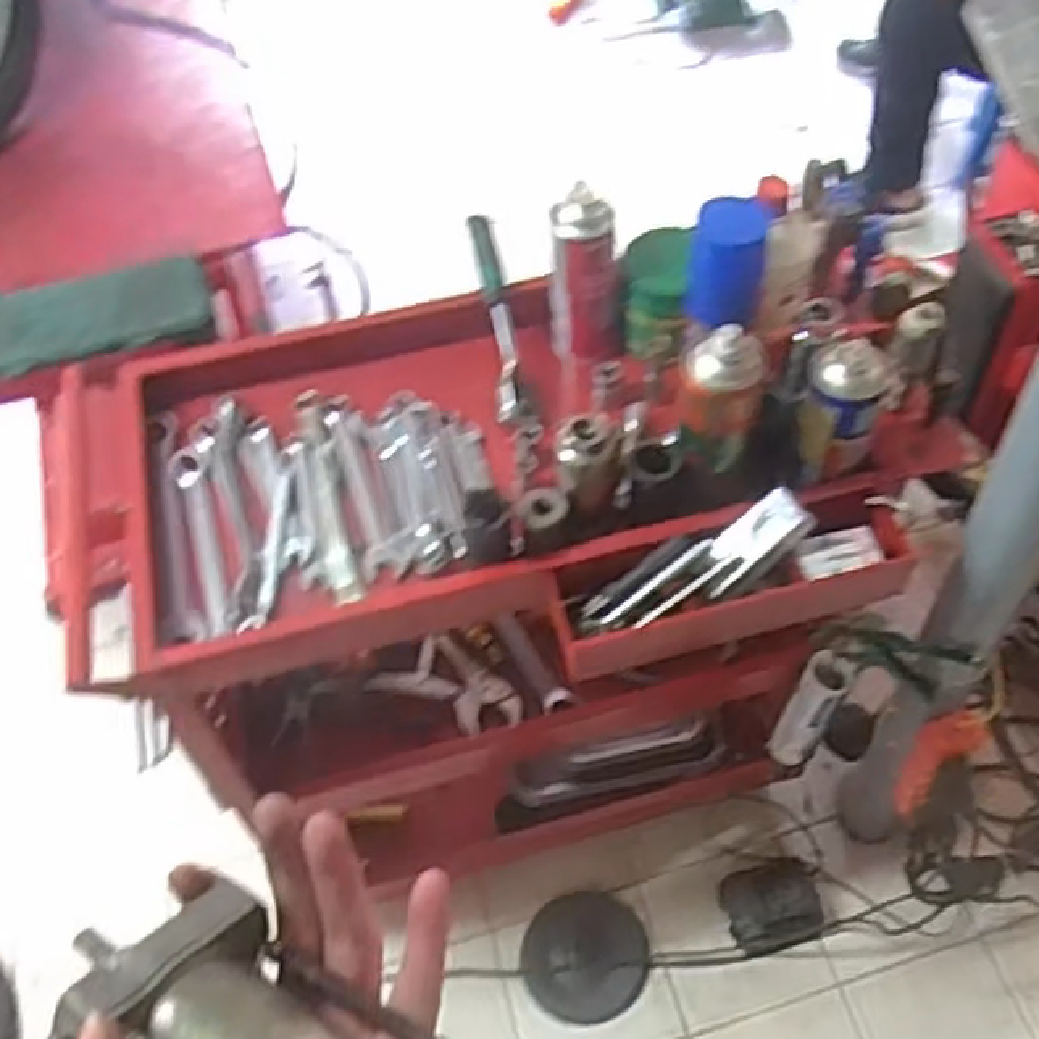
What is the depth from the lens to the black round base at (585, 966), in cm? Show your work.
Opposite edges: (585, 889), (585, 1025)
Real size across the view ≈ 17.3 cm
Apparent size = 1025 − 889 = 136 px
Focal length ≈ 1090 px
Distance from the camera = focal length × real size ÷ apparent size = 1090 × 17.3 ÷ 136 = 138.7 cm
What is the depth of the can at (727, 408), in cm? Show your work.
Opposite edges: (731, 323), (707, 474)
Real size across the view ≈ 12.2 cm
Apparent size = √((731 − 707)² + (474 − 323)²) = 153 px
Distance from the camera = focal length × real size ÷ apparent size = 1090 × 12.2 ÷ 153 = 86.9 cm
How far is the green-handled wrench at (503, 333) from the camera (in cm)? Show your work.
Opposite edges: (482, 214), (516, 426)
Real size across the view ≈ 21.1 cm
Apparent size = √((516 − 482)² + (426 − 214)²) = 215 px
Distance from the camera = focal length × real size ÷ apparent size = 1090 × 21.1 ÷ 215 = 107.0 cm
